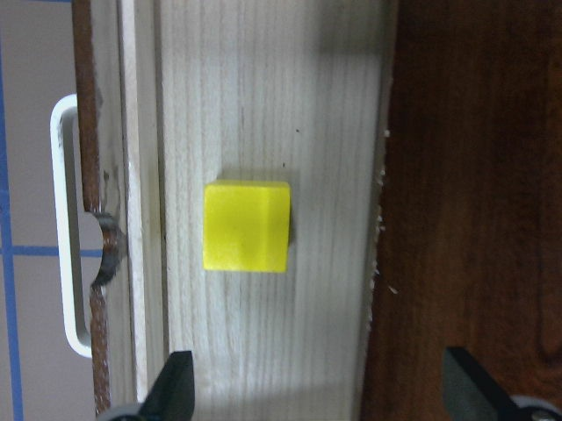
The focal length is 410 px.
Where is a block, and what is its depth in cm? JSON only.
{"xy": [247, 226], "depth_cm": 23.1}
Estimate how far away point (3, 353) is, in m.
0.417
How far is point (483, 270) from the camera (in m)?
0.204
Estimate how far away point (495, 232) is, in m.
0.201
